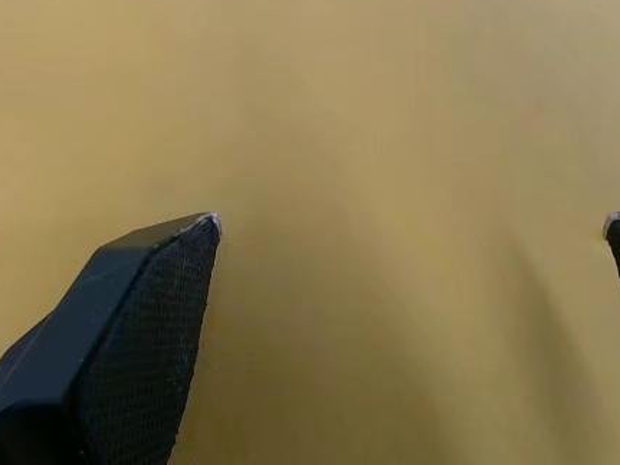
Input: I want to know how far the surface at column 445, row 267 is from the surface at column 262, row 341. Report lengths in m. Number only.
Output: 0.049
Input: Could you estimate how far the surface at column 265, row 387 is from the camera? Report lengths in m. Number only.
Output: 0.105
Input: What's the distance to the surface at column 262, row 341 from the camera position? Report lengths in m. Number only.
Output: 0.109
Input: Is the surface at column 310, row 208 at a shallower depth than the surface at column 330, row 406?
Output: No
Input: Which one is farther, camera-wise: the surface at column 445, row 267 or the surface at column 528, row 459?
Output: surface at column 445, row 267
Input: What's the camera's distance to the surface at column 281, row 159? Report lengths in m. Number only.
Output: 0.136
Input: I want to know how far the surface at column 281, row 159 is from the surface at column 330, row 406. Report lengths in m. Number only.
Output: 0.058
